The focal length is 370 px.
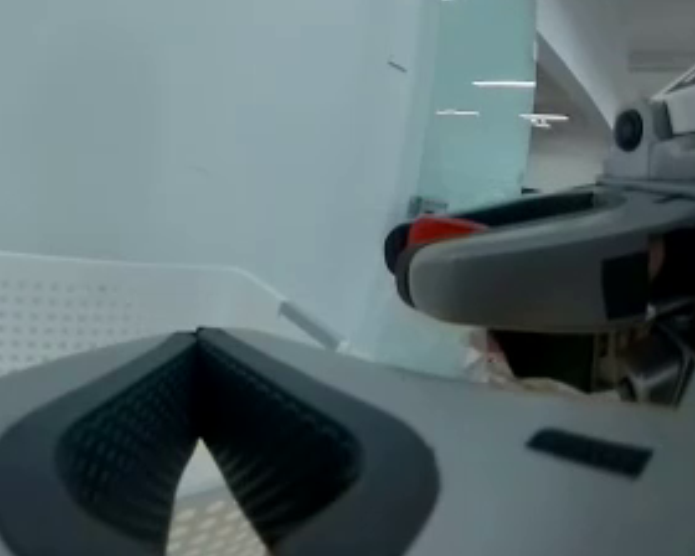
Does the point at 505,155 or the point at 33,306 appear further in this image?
the point at 505,155

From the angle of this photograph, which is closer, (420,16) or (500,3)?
(420,16)

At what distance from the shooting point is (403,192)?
1.264 meters

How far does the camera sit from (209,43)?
0.629 meters

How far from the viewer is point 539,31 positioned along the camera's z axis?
166.4 centimetres

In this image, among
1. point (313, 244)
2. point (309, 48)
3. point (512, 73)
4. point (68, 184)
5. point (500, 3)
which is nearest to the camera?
point (68, 184)

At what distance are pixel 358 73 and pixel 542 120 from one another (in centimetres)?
518.6

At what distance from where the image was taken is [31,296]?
28.0 cm

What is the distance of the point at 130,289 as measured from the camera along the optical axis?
354 millimetres

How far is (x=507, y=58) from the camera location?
1.472 meters

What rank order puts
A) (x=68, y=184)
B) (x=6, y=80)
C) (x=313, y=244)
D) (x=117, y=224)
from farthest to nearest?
(x=313, y=244) → (x=117, y=224) → (x=68, y=184) → (x=6, y=80)

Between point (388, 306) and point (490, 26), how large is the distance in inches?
44.78

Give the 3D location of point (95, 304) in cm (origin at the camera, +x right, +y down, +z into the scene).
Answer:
(-24.3, 4.2, 33.1)

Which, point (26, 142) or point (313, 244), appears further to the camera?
point (313, 244)

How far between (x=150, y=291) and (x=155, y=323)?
0.039 m

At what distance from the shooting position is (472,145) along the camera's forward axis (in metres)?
1.437

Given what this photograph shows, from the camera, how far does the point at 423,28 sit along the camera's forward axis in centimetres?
109.4

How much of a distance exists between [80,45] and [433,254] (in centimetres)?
69.6

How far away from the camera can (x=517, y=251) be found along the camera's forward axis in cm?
11.8

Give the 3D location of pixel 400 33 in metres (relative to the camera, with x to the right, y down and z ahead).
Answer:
(0.212, -0.711, 1.027)

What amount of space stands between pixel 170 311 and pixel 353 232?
807 millimetres

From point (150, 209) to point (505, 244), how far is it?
28.55 inches

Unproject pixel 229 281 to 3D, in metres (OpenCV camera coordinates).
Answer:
(-0.134, 0.009, 0.436)
